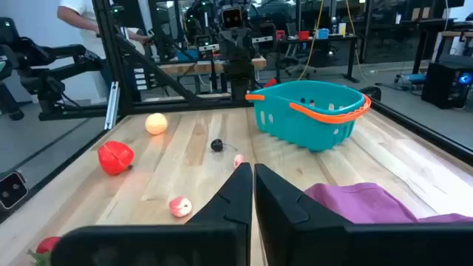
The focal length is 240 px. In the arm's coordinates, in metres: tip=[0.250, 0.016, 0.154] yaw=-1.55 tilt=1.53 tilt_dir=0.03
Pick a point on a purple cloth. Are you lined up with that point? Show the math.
Purple cloth: pixel (360, 202)
Going straight down, the gripper lands: below the picture
Offset right in the picture ≈ 0.142 m
Offset up in the picture ≈ 0.163 m
Picture right, in the arm's axes = (cos(yaw), sin(yaw)) = (cos(-1.55), sin(-1.55)) = (0.021, -1.000)
Picture up, in the arm's axes = (-sin(yaw), cos(yaw)) = (1.000, 0.021)
Move = offset right * picture right + offset up * picture up = 0.142 * (0.021, -1.000) + 0.163 * (1.000, 0.021) = (0.166, -0.139) m
Goal = tip + move = (0.250, 0.016) + (0.166, -0.139) = (0.416, -0.123) m
Length of the move = sqrt(0.166^2 + (-0.139)^2) = 0.217 m
Lined up (within 0.02 m)? 0.217 >= 0.02, so no
